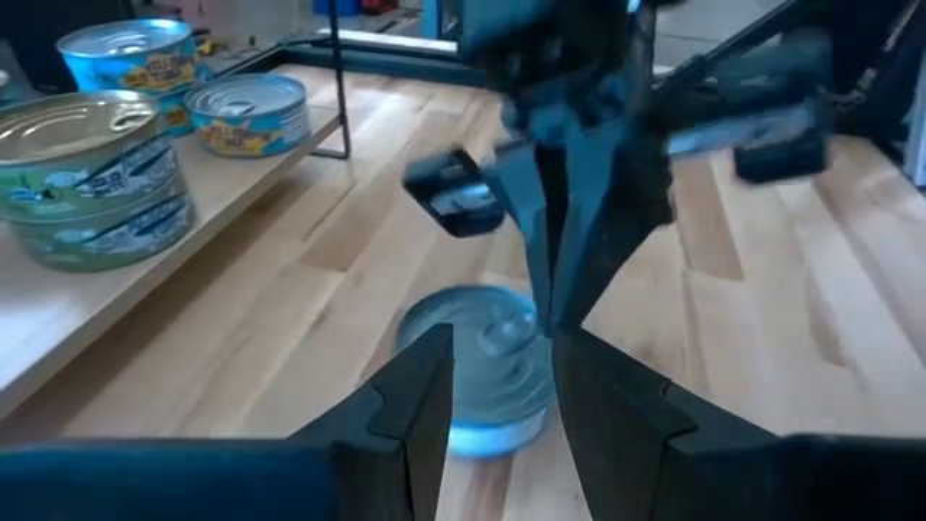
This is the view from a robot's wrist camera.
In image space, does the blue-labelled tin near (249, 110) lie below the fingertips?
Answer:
No.
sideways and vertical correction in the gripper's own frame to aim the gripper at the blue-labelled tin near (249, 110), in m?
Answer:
Shift 0.165 m left and 0.045 m up.
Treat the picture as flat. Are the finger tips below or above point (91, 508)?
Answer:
In the picture, the finger tips are above point (91, 508).
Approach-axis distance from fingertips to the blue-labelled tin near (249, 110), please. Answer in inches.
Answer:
10.0 in from the fingertips.
